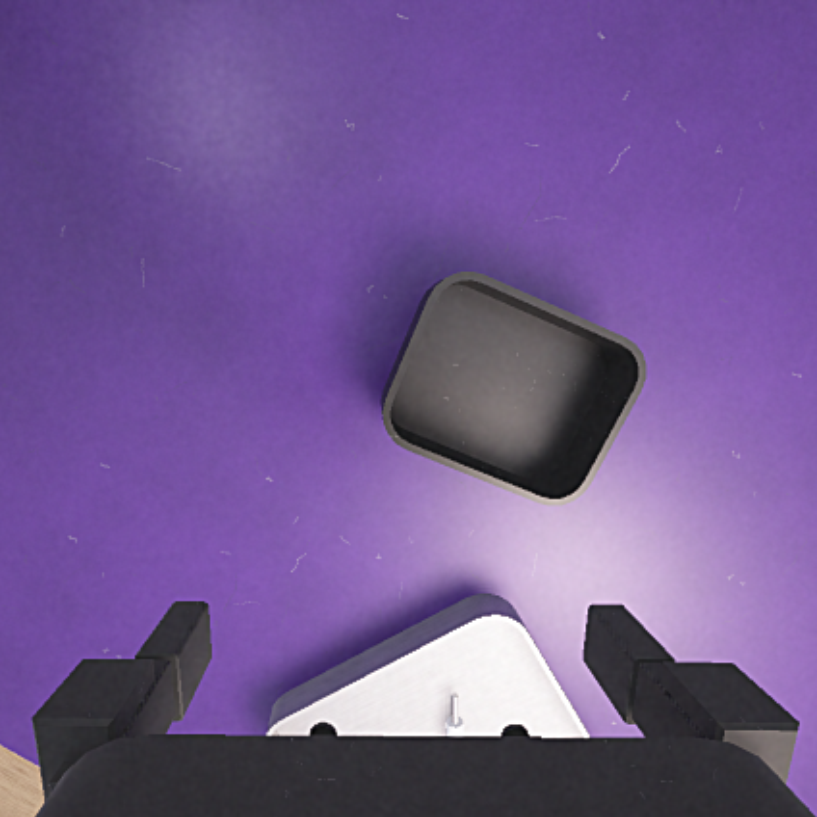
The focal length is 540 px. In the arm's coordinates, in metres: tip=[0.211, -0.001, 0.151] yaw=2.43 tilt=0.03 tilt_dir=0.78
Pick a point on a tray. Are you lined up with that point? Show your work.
Tray: at (511, 388)
Spot straight below the gripper: (384, 494)
Gap right in the image ≈ 0.061 m
Gap up in the image ≈ 0.055 m
Image right, in the arm's axes = (cos(yaw), sin(yaw)) = (cos(2.43), sin(2.43)) = (-0.757, 0.653)
Image up, in the arm's axes = (-sin(yaw), cos(yaw)) = (-0.653, -0.757)
Move = gap right × image right + gap up × image up = 0.061 × (-0.757, 0.653) + 0.055 × (-0.653, -0.757) = (-0.082, -0.002) m
New position = tip + move = (0.211, -0.001) + (-0.082, -0.002) = (0.129, -0.003) m
Distance to move = √((-0.082)² + (-0.002)²) = 0.082 m
Lined up (within 0.02 m)? 0.082 ≥ 0.02, so no
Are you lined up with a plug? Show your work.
Plug: at (455, 721)
Spot straight below the gripper: (384, 494)
Gap right in the image ≈ 0.041 m
Gap up in the image ≈ -0.131 m
Image right, in the arm's axes = (cos(yaw), sin(yaw)) = (cos(2.43), sin(2.43)) = (-0.757, 0.653)
Image up, in the arm's axes = (-sin(yaw), cos(yaw)) = (-0.653, -0.757)
Move = gap right × image right + gap up × image up = 0.041 × (-0.757, 0.653) + (-0.131) × (-0.653, -0.757) = (0.055, 0.126) m
New position = tip + move = (0.211, -0.001) + (0.055, 0.126) = (0.266, 0.125) m
Distance to move = √(0.055² + 0.126²) = 0.137 m
Lined up (within 0.02 m)? 0.137 ≥ 0.02, so no
